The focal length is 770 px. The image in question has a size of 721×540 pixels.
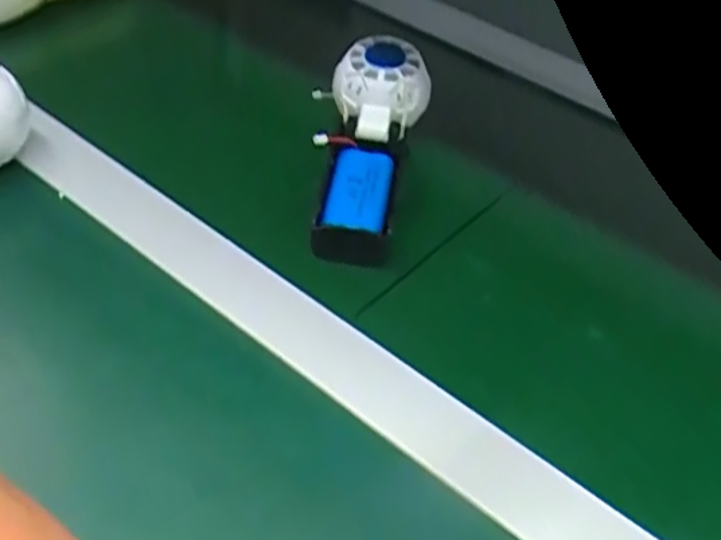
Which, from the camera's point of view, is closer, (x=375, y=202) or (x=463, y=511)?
(x=463, y=511)

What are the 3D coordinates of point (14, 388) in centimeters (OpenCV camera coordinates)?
(-16.6, 5.7, 36.8)

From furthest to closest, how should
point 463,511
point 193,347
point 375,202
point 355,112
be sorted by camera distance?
point 355,112 → point 375,202 → point 193,347 → point 463,511

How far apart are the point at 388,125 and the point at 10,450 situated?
0.288 metres

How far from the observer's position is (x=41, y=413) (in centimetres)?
37.0

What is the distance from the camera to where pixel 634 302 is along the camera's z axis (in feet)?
1.695

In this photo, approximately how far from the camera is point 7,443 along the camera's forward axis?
1.210 feet

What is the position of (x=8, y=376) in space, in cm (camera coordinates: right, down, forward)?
(-16.8, 5.1, 36.7)

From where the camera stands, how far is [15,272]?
379 millimetres

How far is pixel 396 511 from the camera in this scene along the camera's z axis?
0.317m

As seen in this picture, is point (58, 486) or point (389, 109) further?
point (389, 109)

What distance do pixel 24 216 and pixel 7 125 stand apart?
70 millimetres

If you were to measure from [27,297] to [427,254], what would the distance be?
8.52 inches

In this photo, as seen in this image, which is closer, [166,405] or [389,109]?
[166,405]

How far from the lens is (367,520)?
322 mm

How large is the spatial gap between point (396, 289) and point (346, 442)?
13.6cm

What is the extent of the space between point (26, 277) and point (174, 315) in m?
0.081

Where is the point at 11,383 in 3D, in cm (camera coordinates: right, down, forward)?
(-16.7, 5.4, 36.7)

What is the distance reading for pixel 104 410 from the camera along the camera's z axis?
14.52 inches

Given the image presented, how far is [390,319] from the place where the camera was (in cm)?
46.0

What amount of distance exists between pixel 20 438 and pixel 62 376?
35mm

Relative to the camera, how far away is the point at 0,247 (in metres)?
0.392

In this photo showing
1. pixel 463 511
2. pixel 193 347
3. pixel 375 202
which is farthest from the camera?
pixel 375 202
